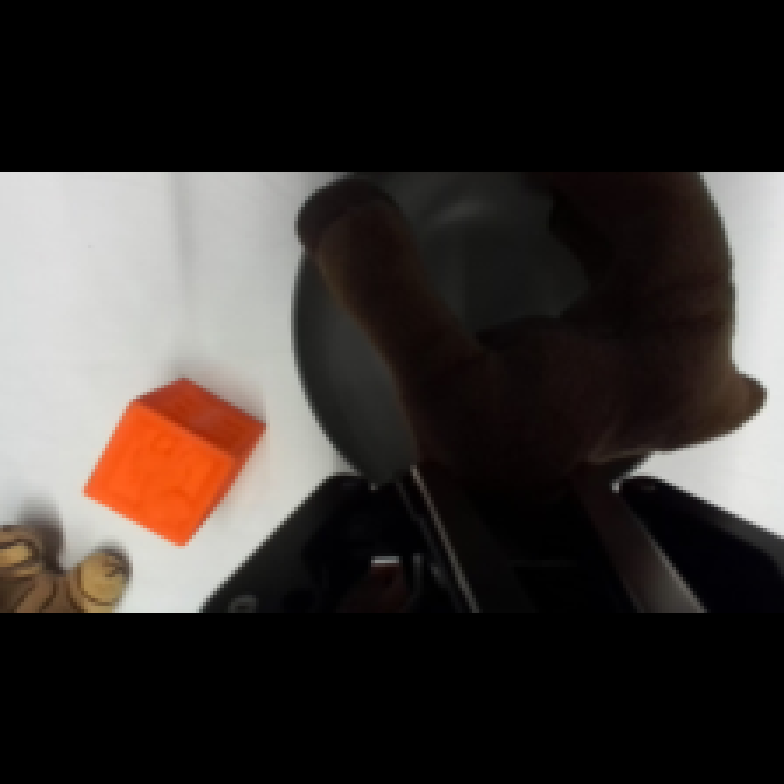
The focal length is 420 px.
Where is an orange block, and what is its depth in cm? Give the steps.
Pixel: (176, 449)
Opposite edges: (121, 429), (228, 488)
Apparent size = √((228 − 121)² + (488 − 429)²) = 122 px
Real size ≈ 5.5 cm
Distance = focal length × real size ÷ apparent size = 420 × 5.5 ÷ 122 = 18.9 cm
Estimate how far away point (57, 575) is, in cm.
26.0
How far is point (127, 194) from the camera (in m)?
0.22
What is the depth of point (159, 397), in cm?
20.8
